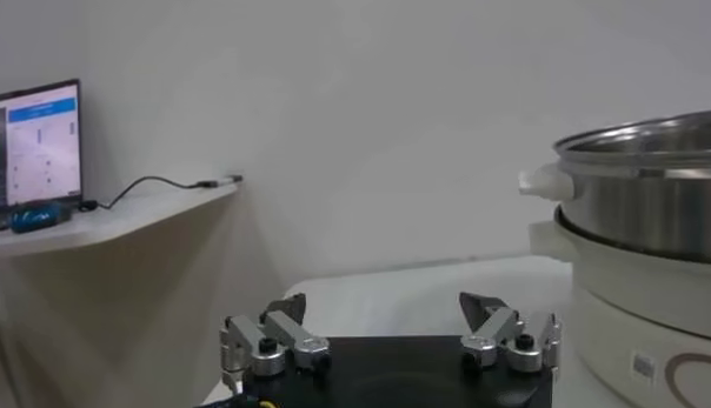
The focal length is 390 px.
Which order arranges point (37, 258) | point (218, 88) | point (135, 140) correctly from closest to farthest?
point (218, 88), point (135, 140), point (37, 258)

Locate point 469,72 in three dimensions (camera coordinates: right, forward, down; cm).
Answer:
(18.8, 63.8, -21.8)

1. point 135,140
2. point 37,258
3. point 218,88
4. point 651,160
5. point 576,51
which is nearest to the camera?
point 651,160

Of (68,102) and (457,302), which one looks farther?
(68,102)

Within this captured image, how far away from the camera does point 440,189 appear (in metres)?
0.689

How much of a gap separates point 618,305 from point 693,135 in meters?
0.257

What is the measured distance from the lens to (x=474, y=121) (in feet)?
2.144

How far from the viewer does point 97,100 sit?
764mm

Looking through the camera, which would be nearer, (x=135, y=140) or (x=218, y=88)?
(x=218, y=88)

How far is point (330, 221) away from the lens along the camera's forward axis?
0.737 metres

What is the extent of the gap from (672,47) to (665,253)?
0.500m

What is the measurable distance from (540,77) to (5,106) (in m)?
0.990

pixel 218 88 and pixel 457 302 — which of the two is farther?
pixel 218 88

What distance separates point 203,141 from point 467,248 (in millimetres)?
538

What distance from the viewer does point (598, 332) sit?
0.333 m

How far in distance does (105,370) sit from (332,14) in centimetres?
93.8

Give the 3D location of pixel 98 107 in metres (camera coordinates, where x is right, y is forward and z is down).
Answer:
(-0.505, 0.766, -0.189)

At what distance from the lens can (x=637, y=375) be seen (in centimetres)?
29.6

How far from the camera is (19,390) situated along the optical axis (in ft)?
3.178

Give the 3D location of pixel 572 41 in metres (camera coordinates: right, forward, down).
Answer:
(0.343, 0.601, -0.256)

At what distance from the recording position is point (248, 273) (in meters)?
0.791

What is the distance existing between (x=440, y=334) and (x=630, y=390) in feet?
0.705

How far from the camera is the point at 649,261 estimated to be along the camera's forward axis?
267mm
